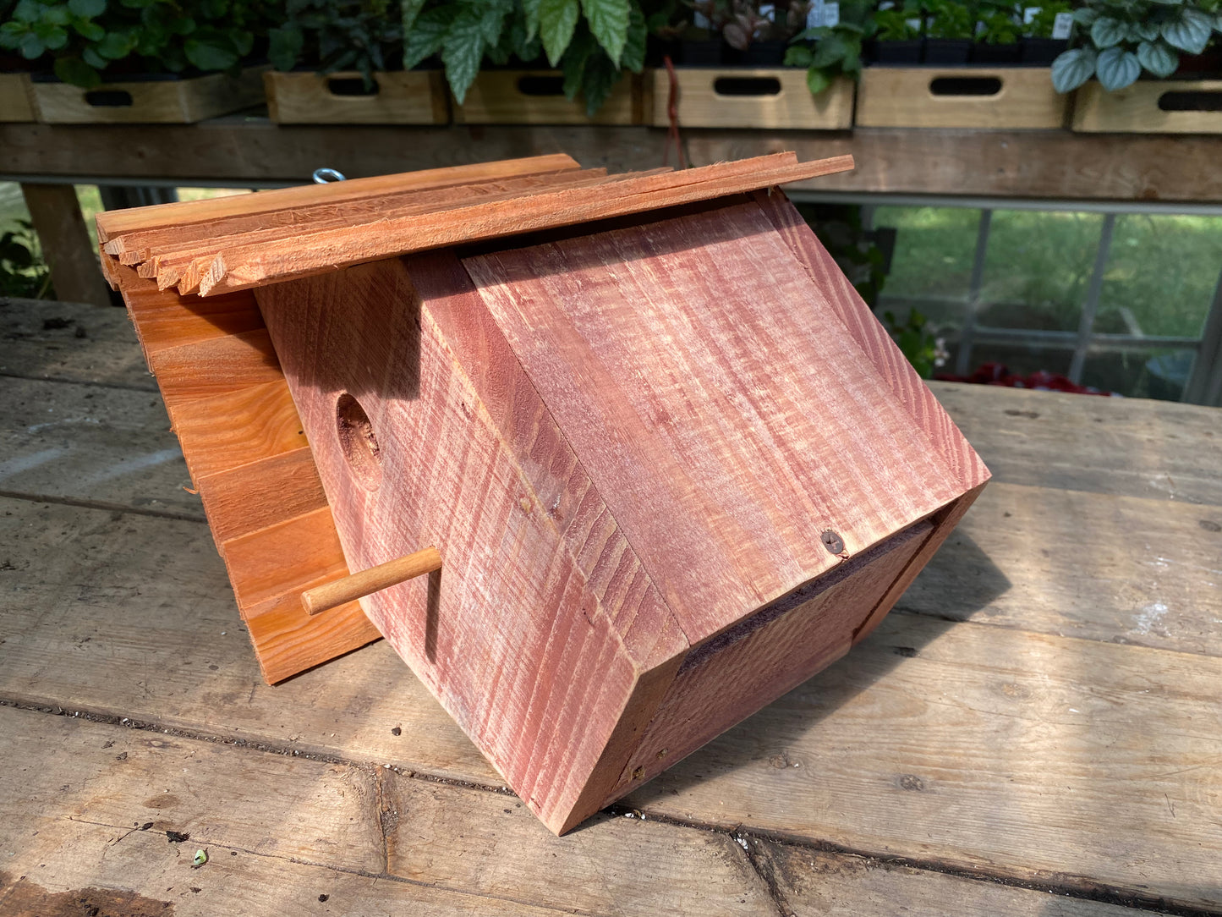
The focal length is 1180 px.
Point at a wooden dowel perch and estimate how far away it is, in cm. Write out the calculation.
Location: (370, 579)
Edge pixels: (302, 604), (440, 555)
Size in the image = sqrt((440 - 302)**2 + (604 - 555)**2) = 146 px
Real size ~ 4.9 cm
Depth = focal length * real size / size in the image = 1180 * 4.9 / 146 = 39.6 cm
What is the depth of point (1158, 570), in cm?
54.6
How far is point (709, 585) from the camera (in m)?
0.353
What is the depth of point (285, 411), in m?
0.478
